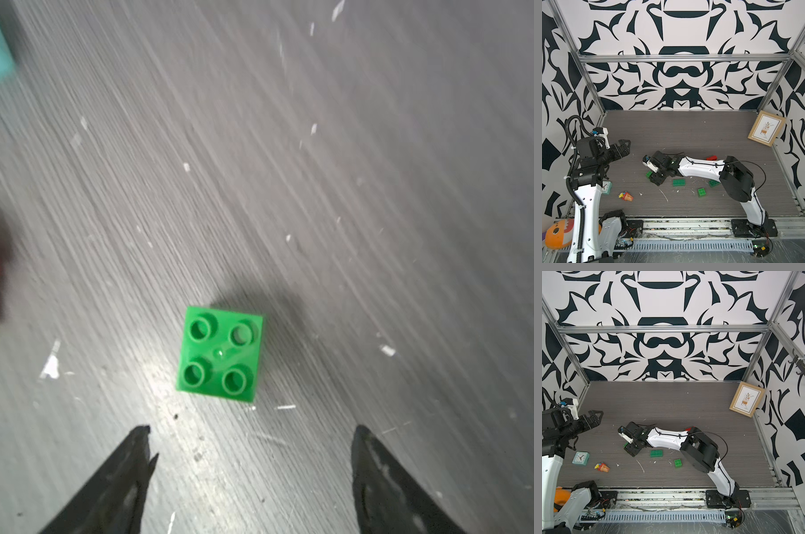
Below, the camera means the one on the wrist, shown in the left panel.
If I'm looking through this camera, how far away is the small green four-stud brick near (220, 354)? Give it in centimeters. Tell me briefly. 11.7 cm, roughly.
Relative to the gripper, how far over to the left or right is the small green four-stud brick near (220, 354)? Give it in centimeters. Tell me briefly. About 1.5 cm to the left.
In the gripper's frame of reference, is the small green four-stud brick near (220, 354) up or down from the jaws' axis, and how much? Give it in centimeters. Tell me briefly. Target offset 0.8 cm up.
